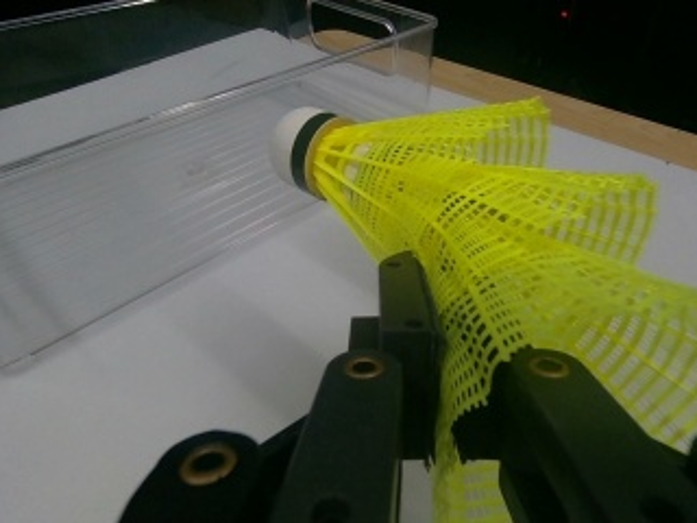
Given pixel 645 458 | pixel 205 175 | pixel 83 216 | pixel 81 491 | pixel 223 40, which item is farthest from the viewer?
pixel 223 40

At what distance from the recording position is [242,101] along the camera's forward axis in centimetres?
19.8

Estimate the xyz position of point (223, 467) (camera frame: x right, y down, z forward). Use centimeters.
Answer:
(-1.4, 2.4, 5.6)

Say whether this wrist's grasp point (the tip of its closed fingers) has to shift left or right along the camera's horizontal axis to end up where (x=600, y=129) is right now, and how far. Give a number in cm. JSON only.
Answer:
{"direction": "right", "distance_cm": 17.5}

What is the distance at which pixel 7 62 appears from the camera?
0.273 metres

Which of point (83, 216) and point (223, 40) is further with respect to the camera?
point (223, 40)

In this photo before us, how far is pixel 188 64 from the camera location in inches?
13.50

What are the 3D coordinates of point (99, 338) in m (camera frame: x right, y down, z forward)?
(-0.103, 0.032, 0.206)

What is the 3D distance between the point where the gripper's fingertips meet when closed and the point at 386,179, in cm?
2.8

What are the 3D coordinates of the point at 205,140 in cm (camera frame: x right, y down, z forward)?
(-5.7, -4.9, 19.7)

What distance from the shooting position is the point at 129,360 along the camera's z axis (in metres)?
0.197

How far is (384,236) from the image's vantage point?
0.114 m

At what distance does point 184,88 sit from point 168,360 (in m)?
0.231

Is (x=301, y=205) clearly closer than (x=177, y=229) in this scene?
No

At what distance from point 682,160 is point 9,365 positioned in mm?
406

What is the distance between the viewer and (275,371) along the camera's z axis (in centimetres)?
18.9

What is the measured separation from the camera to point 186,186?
0.204m

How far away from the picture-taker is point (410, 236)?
0.103m

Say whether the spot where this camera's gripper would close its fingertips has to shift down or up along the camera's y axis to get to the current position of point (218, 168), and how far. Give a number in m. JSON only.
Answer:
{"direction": "up", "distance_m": 0.047}

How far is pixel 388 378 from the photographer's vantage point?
0.066 meters

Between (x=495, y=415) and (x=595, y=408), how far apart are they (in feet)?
0.059

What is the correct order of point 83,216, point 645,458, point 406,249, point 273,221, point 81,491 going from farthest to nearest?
point 273,221 > point 83,216 > point 81,491 > point 406,249 > point 645,458

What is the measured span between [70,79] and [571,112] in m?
0.357

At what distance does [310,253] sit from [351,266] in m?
0.023

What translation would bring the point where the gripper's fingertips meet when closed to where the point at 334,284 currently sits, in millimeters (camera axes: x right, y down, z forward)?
(-25, 4, 111)

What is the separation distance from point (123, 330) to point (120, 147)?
7.9 centimetres

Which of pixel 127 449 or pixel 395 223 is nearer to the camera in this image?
pixel 395 223
